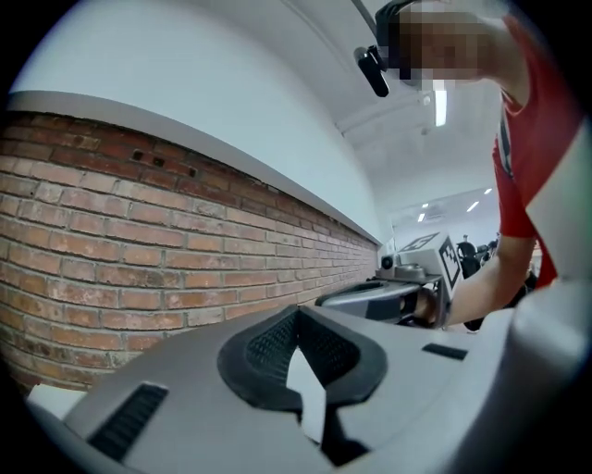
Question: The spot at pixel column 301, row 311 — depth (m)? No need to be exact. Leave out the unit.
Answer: 0.10

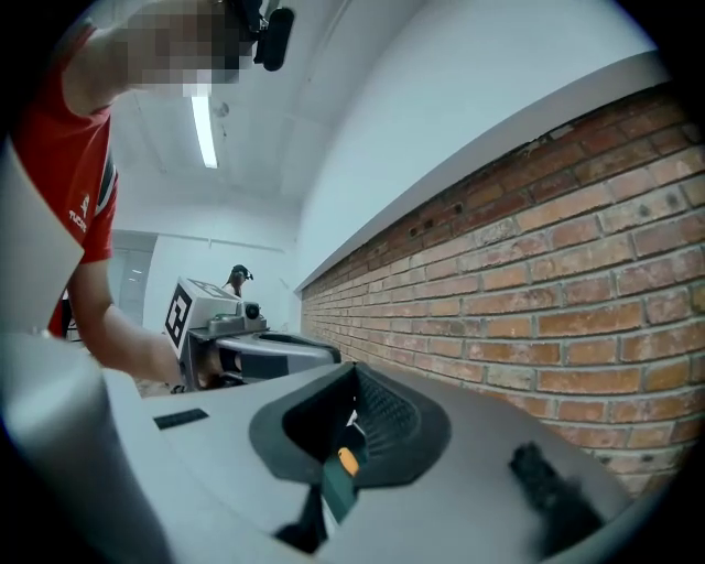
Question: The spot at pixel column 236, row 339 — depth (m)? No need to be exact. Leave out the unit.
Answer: 0.12

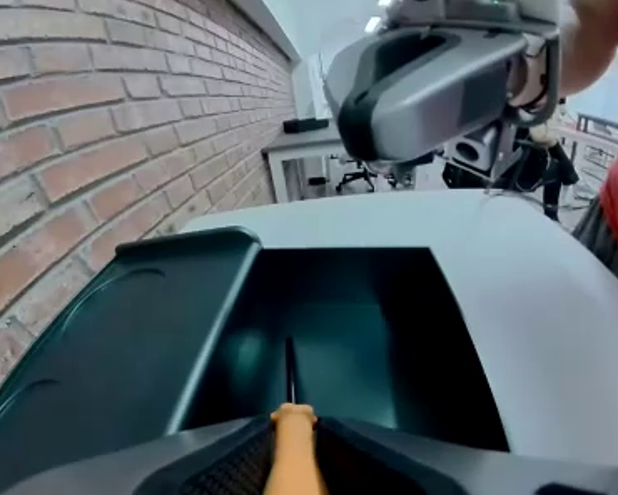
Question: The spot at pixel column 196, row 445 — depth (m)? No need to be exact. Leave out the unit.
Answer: 0.06

